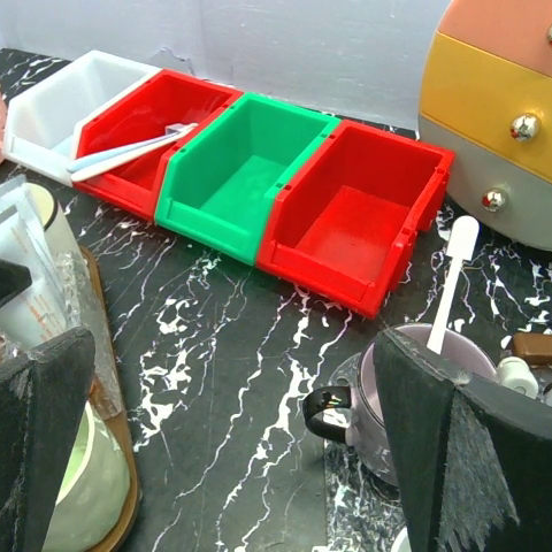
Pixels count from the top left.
<question>Along the approach vector, what's the offset from the TCP to the lilac mug at column 362, row 436? Use centimeters. Answer in JSON.</question>
<answer>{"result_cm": 4.6}</answer>
<question>how much to nudge the hand left or right for the lilac mug at column 362, row 436
Use centimeters. Answer in JSON. Count left as positive.</question>
<answer>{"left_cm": -7.7}</answer>
